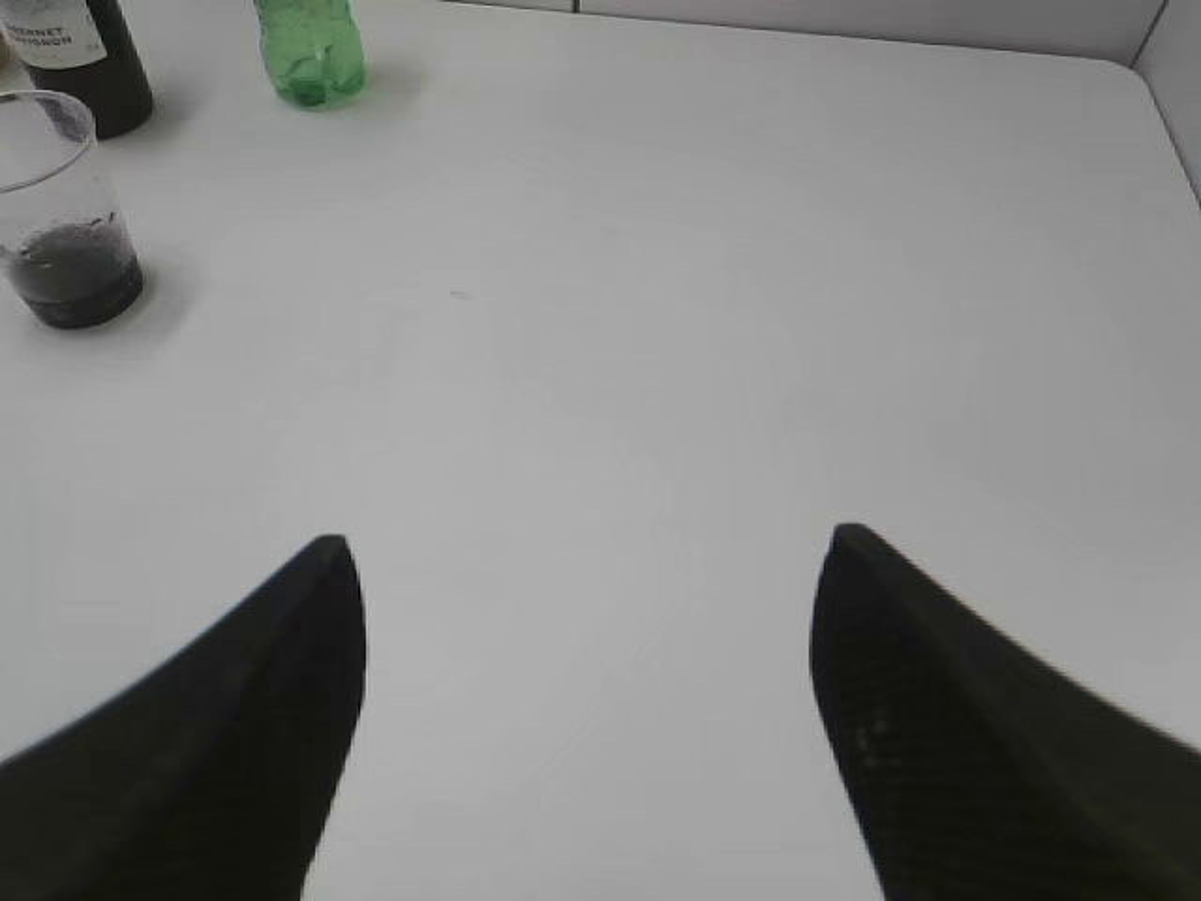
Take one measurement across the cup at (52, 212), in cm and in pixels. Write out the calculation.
Actual span ≈ 10.7 cm
Opposite edges: (14, 92), (89, 326)
Span in the image = √((89 - 14)² + (326 - 92)²) = 246 px
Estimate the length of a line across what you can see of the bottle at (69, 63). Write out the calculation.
Actual span ≈ 5.4 cm
Opposite edges: (33, 78), (129, 40)
Span in the image = √((129 - 33)² + (78 - 40)²) = 103 px
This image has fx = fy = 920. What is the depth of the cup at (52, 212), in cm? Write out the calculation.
Depth = focal length × actual span / span in the image = 920 × 10.7 / 246 = 40.0 cm
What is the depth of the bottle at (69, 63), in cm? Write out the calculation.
Depth = focal length × actual span / span in the image = 920 × 5.4 / 103 = 48.2 cm
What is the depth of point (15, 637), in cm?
34.2
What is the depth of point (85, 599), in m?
0.353
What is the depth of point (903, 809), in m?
0.097
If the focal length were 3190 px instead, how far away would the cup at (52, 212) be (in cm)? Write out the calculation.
Depth = focal length × actual span / span in the image = 3190 × 10.7 / 246 = 138.8 cm
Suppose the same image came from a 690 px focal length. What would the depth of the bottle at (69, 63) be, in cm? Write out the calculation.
Depth = focal length × actual span / span in the image = 690 × 5.4 / 103 = 36.2 cm
